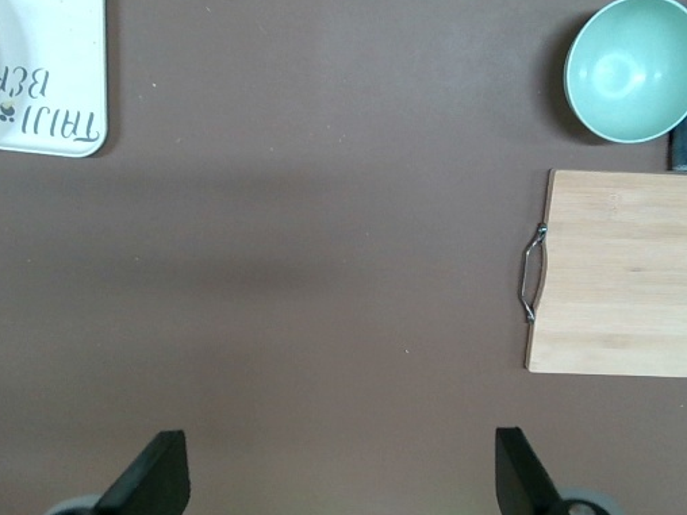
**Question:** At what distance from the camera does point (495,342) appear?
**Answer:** About 0.603 m

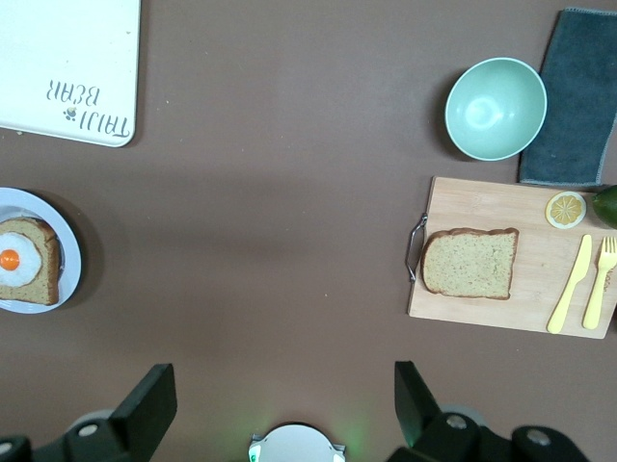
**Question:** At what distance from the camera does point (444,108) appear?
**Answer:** About 0.552 m

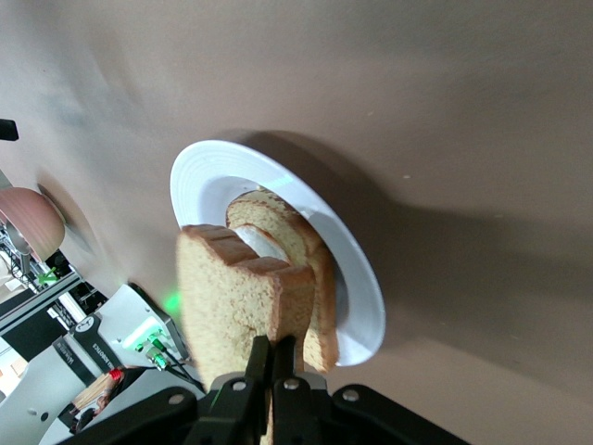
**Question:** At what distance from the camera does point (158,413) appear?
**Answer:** About 0.100 m

